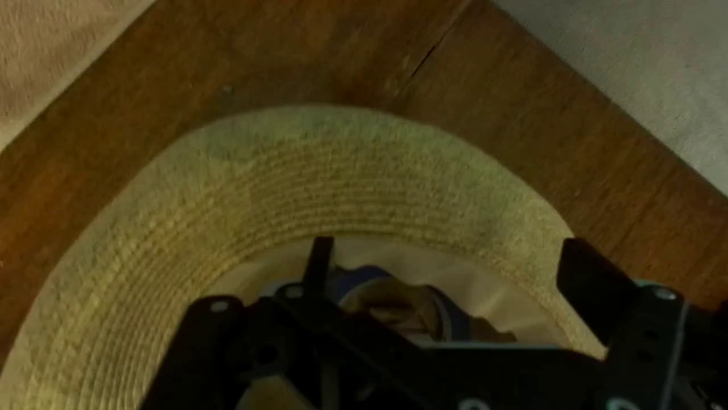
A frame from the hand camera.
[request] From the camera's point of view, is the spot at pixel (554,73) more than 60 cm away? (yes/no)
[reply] No
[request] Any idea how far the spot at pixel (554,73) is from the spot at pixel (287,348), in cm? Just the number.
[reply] 27.7
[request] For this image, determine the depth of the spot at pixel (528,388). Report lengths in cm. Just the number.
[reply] 8.4
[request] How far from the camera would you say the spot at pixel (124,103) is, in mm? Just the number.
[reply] 279
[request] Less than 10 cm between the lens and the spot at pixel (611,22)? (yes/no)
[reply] No
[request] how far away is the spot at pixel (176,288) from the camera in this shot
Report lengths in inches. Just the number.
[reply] 6.3
